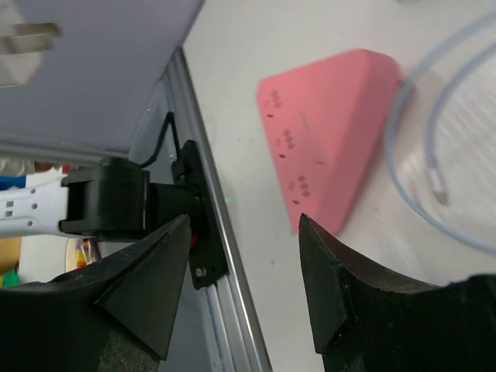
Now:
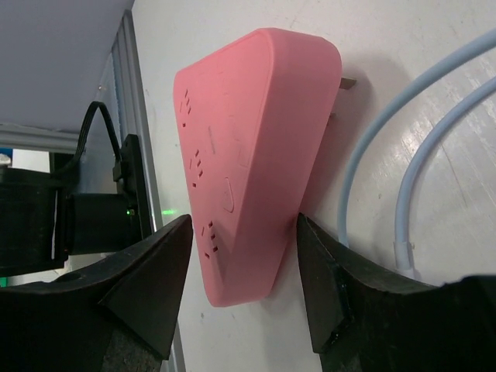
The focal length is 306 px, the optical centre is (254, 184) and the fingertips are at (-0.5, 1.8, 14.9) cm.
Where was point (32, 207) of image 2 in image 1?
[131, 184]
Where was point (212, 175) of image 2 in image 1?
[305, 144]
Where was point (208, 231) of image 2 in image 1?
[298, 184]
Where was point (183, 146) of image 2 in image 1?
[268, 131]
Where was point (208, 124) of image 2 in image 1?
[300, 111]
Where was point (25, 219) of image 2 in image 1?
[126, 194]
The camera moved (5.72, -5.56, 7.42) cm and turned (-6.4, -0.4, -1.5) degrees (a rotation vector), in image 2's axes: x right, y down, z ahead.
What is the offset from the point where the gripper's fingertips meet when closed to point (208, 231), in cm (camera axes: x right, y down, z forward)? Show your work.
Same point in image 1: (298, 184)
Lens distortion: small
Corrected for the turn = (298, 184) rotated by (6.4, 0.4, 1.5) degrees = (301, 151)
Shift in x = 301 - 208 = 93 px
Pixels from centre = 301 - 254 = 47 px
Depth = (focal length * move right - pixels from centre * move ahead) / shift = (306 * 5.72 - 47 * 7.42) / 93 = (1750.32 - 348.74) / 93 = 1401.58 / 93 = 15.1 cm
Right of the camera = (x - centre x) * depth / focal length = (208 - 254) * 15.1 / 306 = -2.3 cm
Down from the camera = (y - centre y) * depth / focal length = (231 - 184) * 15.1 / 306 = 2.3 cm
Offset = (right, down, depth) - fingertips = (-2.3, 2.3, 15.1) - (-0.5, 1.8, 14.9) = (-1.8, 0.5, 0.2) cm
Is that point where the fingertips would close? yes
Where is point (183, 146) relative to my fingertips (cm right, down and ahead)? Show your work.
Same point in image 1: (268, 131)
Lens distortion: small
Corrected for the turn = (268, 131) rotated by (6.4, 0.4, 1.5) degrees = (272, 95)
Shift in x = 272 - 183 = 89 px
Pixels from centre = 272 - 254 = 18 px
Depth = (focal length * move right - pixels from centre * move ahead) / shift = (306 * 5.72 - 18 * 7.42) / 89 = (1750.32 - 133.56) / 89 = 1616.76 / 89 = 18.2 cm
Right of the camera = (x - centre x) * depth / focal length = (183 - 254) * 18.2 / 306 = -4.2 cm
Down from the camera = (y - centre y) * depth / focal length = (146 - 184) * 18.2 / 306 = -2.3 cm
Offset = (right, down, depth) - fingertips = (-4.2, -2.3, 18.2) - (-0.5, 1.8, 14.9) = (-3.7, -4.1, 3.3) cm
Is that point where the fingertips would close? no
